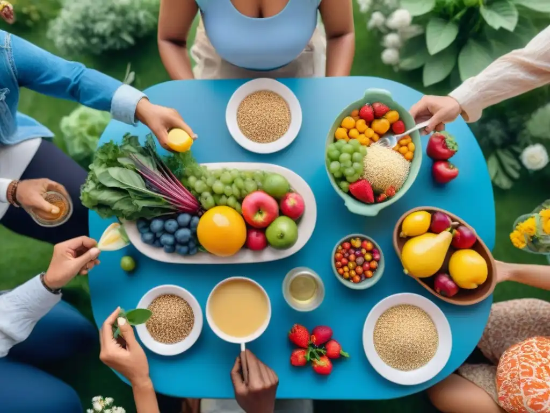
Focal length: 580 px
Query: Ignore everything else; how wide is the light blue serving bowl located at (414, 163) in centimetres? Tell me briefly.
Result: Around 18.3 cm, I'd say.
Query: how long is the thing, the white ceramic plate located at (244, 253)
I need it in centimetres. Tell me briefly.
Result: It's 35.4 cm long.
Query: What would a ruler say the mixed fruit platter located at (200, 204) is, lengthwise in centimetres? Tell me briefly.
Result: Roughly 44.6 cm at its longest.
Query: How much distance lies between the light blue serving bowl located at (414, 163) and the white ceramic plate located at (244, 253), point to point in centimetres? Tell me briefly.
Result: roughly 37.2 cm
